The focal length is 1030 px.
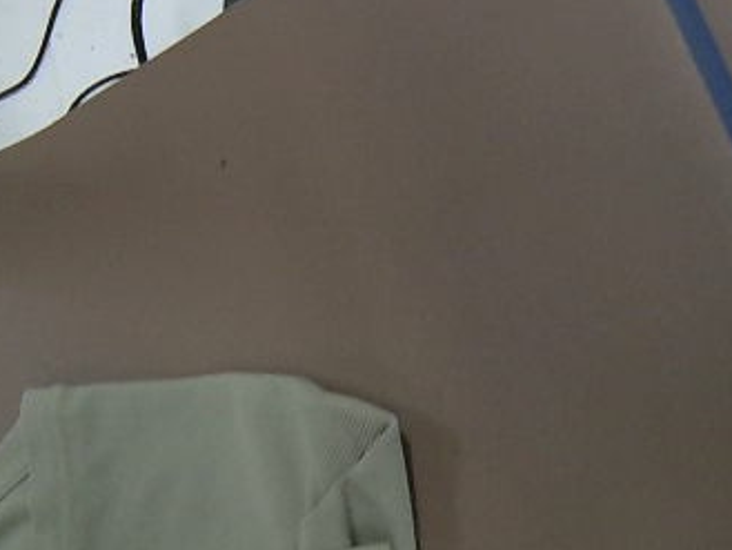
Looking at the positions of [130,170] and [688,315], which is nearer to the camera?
[688,315]

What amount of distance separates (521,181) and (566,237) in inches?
1.25

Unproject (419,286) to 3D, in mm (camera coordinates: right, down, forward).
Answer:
(22, 5, 415)

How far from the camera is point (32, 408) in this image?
0.504 m

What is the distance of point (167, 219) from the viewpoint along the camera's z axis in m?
0.498

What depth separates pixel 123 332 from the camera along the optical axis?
492 millimetres

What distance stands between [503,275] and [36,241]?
26.0 centimetres

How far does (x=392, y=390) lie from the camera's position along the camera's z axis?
0.408m

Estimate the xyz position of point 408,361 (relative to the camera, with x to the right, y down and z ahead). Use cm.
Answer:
(1.7, 3.4, 40.8)

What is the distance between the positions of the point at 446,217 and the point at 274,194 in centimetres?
8.9

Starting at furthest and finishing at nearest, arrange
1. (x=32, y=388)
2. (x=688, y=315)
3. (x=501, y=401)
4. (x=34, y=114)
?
(x=34, y=114) > (x=32, y=388) > (x=501, y=401) > (x=688, y=315)

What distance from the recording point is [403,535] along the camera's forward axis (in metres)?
0.381

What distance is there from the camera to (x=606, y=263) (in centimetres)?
37.5

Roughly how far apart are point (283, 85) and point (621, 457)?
0.236 metres

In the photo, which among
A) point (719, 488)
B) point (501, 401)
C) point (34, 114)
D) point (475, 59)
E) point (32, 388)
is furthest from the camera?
point (34, 114)

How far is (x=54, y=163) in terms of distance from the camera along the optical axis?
1.802ft

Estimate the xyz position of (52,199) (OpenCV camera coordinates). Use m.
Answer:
(-0.156, -0.037, 0.543)

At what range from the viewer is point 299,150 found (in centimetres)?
46.8

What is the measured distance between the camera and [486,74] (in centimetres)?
42.7

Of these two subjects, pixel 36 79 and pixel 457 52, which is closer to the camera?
pixel 457 52

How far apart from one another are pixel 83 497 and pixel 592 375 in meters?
0.242

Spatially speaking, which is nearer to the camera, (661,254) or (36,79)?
(661,254)

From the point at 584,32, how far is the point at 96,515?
29.5 cm
